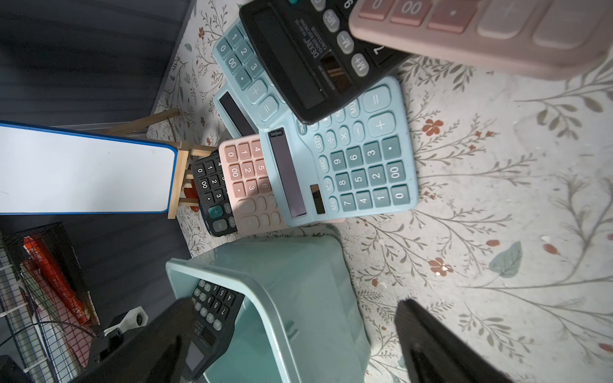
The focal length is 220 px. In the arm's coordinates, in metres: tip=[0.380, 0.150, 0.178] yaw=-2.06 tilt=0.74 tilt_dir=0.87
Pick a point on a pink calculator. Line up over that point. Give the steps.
Pink calculator: at (543, 39)
Where the gripper would land: (407, 203)
Error right in the image ~ 0.056 m
Error up in the image ~ 0.106 m
Image right, in the arm's axes = (cos(yaw), sin(yaw)) = (cos(-2.06), sin(-2.06)) = (-0.470, -0.883)
Image up, in the arm's axes = (-sin(yaw), cos(yaw)) = (0.883, -0.470)
Move = error right * image right + error up * image up = 0.056 * (-0.470, -0.883) + 0.106 * (0.883, -0.470) = (0.067, -0.099) m
New position = tip + move = (0.380, 0.150) + (0.067, -0.099) = (0.447, 0.051) m
Length of the move = sqrt(0.067**2 + (-0.099)**2) = 0.120 m
Lined up before moving (within 0.02 m)? 0.120 >= 0.02, so no
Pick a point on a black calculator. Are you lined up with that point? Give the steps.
Black calculator: at (207, 172)
Where the gripper would land: (407, 203)
Error right in the image ~ -0.272 m
Error up in the image ~ -0.007 m (as if seen from straight overhead; perspective puts the point's pixel above the landing spot)
Image right, in the arm's axes = (cos(yaw), sin(yaw)) = (cos(-2.06), sin(-2.06)) = (-0.470, -0.883)
Image up, in the arm's axes = (-sin(yaw), cos(yaw)) = (0.883, -0.470)
Move = error right * image right + error up * image up = -0.272 * (-0.470, -0.883) + (-0.007) * (0.883, -0.470) = (0.122, 0.243) m
New position = tip + move = (0.380, 0.150) + (0.122, 0.243) = (0.502, 0.393) m
Length of the move = sqrt(0.122**2 + 0.243**2) = 0.272 m
Lined up (within 0.02 m)? 0.272 >= 0.02, so no
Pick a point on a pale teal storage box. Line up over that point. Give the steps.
Pale teal storage box: at (298, 339)
Where the gripper would land: (407, 203)
Error right in the image ~ -0.041 m
Error up in the image ~ -0.095 m
Image right, in the arm's axes = (cos(yaw), sin(yaw)) = (cos(-2.06), sin(-2.06)) = (-0.470, -0.883)
Image up, in the arm's axes = (-sin(yaw), cos(yaw)) = (0.883, -0.470)
Move = error right * image right + error up * image up = -0.041 * (-0.470, -0.883) + (-0.095) * (0.883, -0.470) = (-0.065, 0.081) m
New position = tip + move = (0.380, 0.150) + (-0.065, 0.081) = (0.315, 0.231) m
Length of the move = sqrt((-0.065)**2 + 0.081**2) = 0.104 m
Lined up before moving (within 0.02 m)? 0.104 >= 0.02, so no
